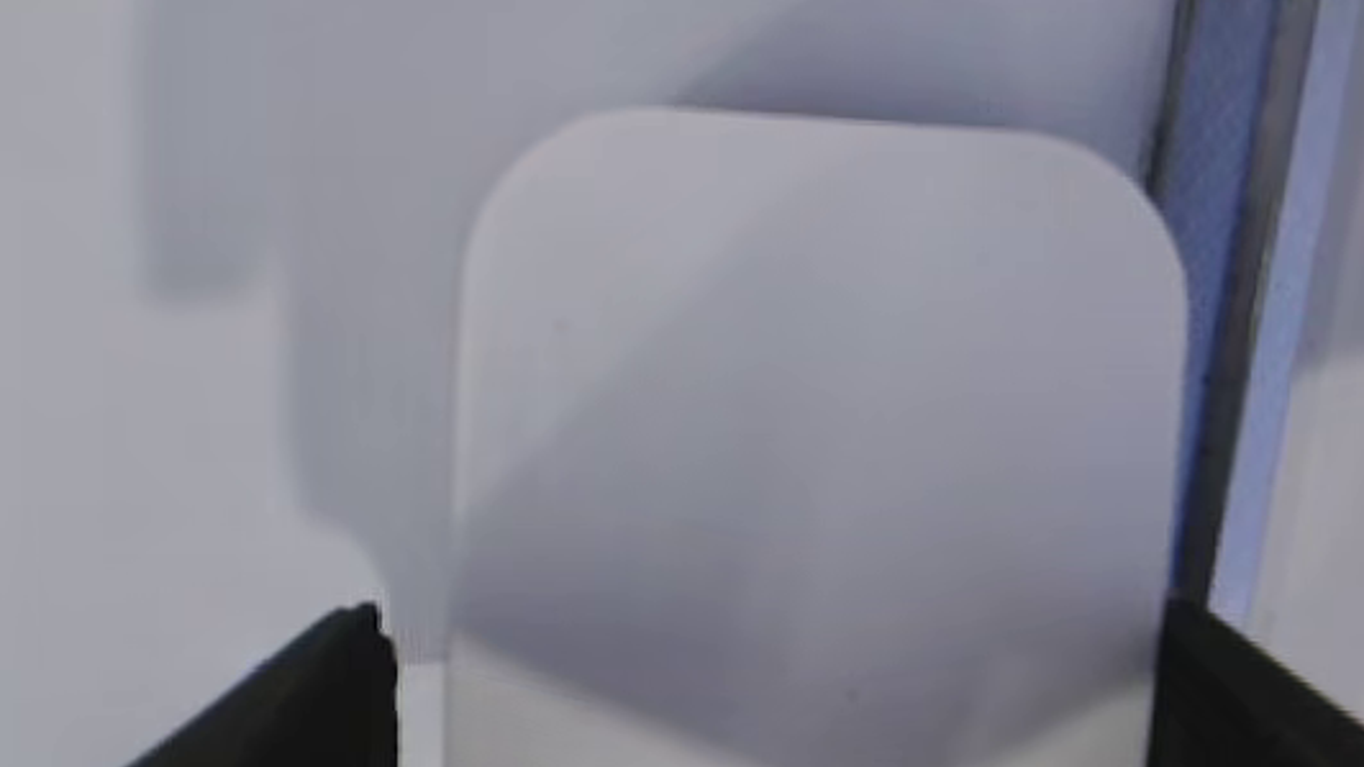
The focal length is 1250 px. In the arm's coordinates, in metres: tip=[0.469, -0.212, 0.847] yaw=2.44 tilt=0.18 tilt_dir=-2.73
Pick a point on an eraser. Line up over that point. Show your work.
Eraser: at (811, 593)
Going straight down, the gripper lands at: (752, 681)
Gap right in the image ≈ 0.004 m
Gap up in the image ≈ 0.012 m
Image right, in the arm's axes = (cos(yaw), sin(yaw)) = (cos(2.44), sin(2.44)) = (-0.764, 0.645)
Image up, in the arm's axes = (-sin(yaw), cos(yaw)) = (-0.645, -0.764)
Move = gap right * image right + gap up * image up = 0.004 * (-0.764, 0.645) + 0.012 * (-0.645, -0.764) = (-0.011, -0.007) m
Goal = tip + move = (0.469, -0.212) + (-0.011, -0.007) = (0.458, -0.219) m
Distance to move = sqrt((-0.011)^2 + (-0.007)^2) = 0.013 m
Lined up already (within 0.02 m)? 0.013 < 0.02, so yes
